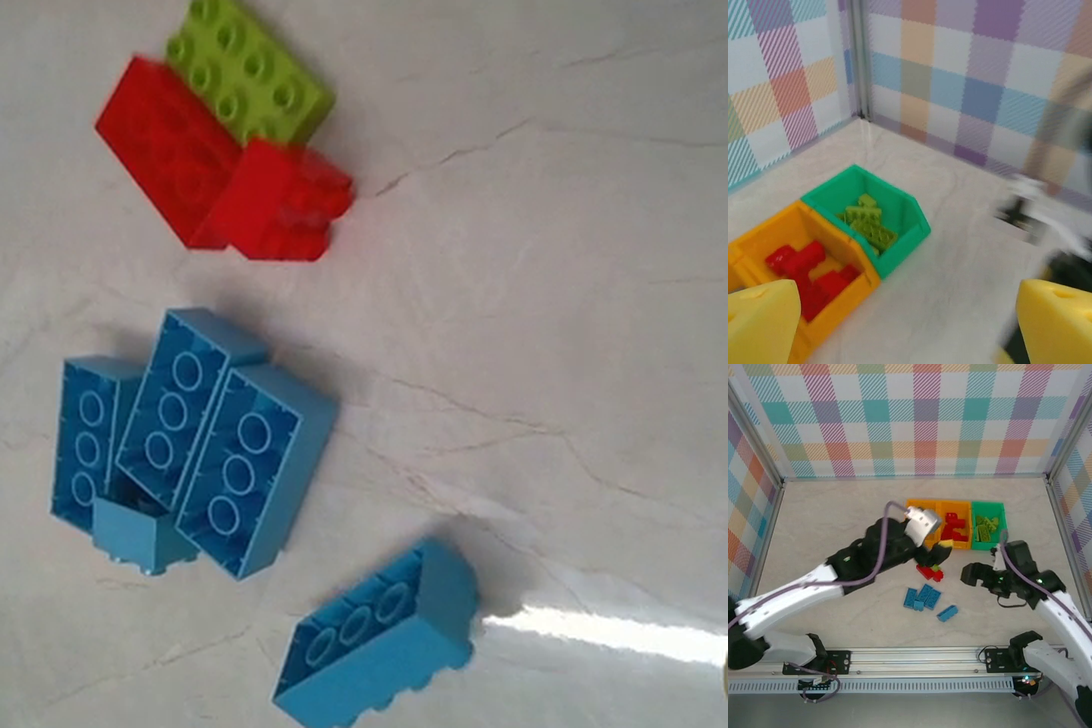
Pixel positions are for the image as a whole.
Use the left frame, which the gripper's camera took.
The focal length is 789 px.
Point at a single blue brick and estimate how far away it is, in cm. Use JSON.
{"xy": [378, 636], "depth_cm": 21.4}
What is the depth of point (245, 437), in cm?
25.2
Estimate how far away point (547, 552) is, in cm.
22.2
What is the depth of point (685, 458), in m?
0.199
